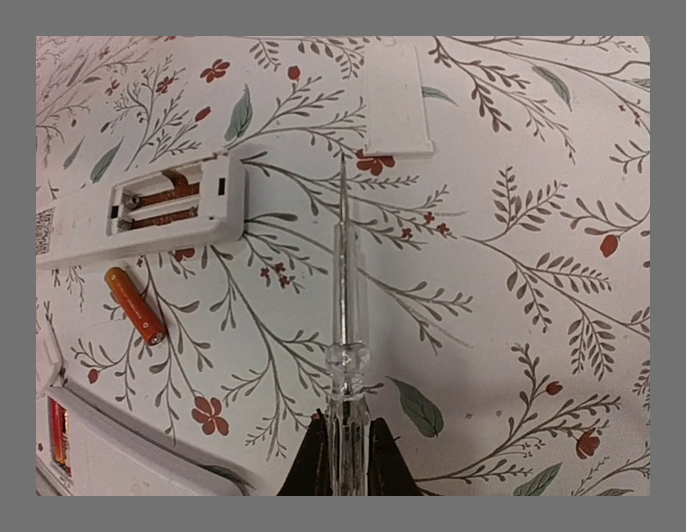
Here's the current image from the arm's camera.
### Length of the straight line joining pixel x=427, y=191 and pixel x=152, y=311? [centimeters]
About 12.5 cm apart.

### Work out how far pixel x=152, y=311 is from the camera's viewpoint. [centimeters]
It's roughly 12.7 cm from the lens.

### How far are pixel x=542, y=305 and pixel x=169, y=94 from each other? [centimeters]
That's roughly 20.7 cm.

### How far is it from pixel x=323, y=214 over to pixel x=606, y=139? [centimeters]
About 13.1 cm, straight-line.

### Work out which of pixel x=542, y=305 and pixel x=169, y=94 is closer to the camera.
It looks like pixel x=542, y=305 is nearer.

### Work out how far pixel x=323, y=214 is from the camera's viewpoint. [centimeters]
That's 12.1 cm.

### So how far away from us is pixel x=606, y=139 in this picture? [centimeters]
Somewhere near 10.7 cm.

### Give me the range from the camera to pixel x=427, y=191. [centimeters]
I'd say 11.6 cm.

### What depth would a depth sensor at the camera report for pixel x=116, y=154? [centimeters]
I'd estimate 14.9 cm.

